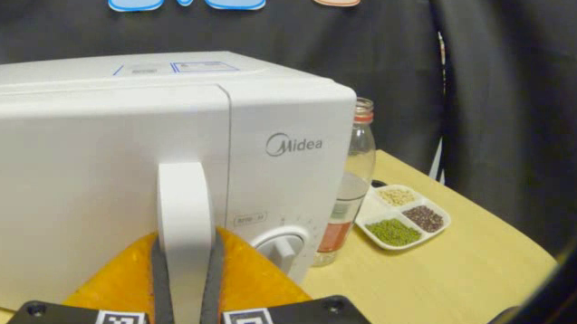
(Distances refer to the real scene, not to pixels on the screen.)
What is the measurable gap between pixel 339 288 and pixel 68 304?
12.95 inches

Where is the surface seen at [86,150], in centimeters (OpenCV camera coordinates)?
(-8.8, -0.2, 10.5)

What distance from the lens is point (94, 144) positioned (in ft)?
0.347

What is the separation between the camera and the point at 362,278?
35.4cm

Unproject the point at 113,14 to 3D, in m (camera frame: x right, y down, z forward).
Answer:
(-0.330, -0.327, 0.420)

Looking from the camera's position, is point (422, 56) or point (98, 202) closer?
point (98, 202)

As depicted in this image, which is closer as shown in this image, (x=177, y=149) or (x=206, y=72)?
(x=177, y=149)

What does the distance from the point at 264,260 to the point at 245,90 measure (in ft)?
0.295

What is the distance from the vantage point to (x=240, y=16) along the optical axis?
56.9cm

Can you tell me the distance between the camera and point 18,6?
11.40 inches

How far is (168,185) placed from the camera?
0.383 feet

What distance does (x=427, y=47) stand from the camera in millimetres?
828

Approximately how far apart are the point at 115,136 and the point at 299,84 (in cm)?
10.0

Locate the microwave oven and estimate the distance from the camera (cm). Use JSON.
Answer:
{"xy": [38, 170], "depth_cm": 9.9}

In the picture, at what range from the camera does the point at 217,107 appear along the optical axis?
4.89 inches

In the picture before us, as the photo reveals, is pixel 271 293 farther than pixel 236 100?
No

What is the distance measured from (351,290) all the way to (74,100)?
370 millimetres

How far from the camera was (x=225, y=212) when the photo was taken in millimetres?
156
